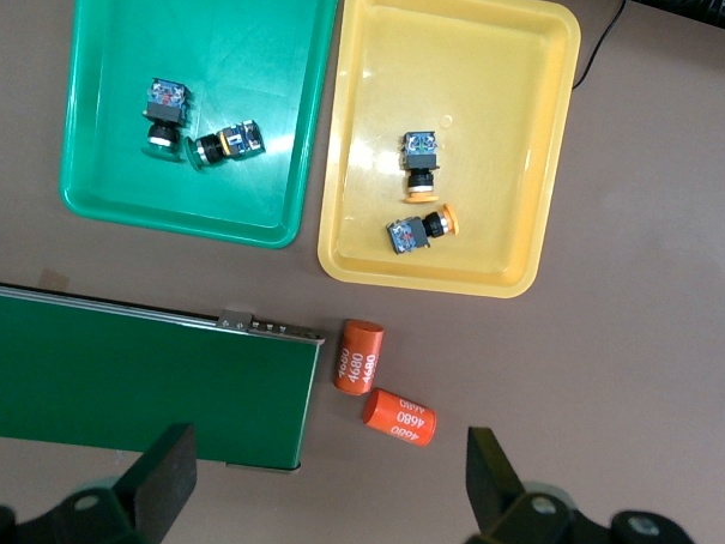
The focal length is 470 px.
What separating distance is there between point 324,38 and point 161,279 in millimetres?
324

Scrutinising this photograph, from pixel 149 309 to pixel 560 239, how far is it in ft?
1.660

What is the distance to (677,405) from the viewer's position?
64.0 centimetres

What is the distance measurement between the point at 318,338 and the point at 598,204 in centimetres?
38.6

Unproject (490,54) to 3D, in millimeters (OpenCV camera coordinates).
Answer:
(149, -252, 532)

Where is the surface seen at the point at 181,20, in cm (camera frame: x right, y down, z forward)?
(-19.4, -26.9, 49.3)

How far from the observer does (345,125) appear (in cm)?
51.2

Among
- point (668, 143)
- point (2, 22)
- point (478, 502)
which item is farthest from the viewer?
point (668, 143)

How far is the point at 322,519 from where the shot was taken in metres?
0.611

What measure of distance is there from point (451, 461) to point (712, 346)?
0.394 metres

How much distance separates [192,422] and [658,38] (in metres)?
0.701

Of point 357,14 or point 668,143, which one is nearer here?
point 357,14

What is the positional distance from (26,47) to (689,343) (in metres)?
0.875

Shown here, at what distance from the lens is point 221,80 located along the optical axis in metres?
0.508

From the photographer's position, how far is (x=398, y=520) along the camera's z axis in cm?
62.4

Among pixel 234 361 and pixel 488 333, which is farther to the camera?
pixel 488 333

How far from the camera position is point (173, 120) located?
0.479 meters

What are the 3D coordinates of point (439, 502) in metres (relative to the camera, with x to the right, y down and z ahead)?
(0.104, 0.313, 0.626)

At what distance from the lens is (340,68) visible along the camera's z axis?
1.615ft

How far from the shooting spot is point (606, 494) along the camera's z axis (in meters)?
0.652

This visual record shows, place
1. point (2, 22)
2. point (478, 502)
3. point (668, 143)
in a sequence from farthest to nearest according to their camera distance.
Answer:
point (668, 143), point (2, 22), point (478, 502)

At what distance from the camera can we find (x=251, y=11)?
1.636ft

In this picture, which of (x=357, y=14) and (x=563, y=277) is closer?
(x=357, y=14)
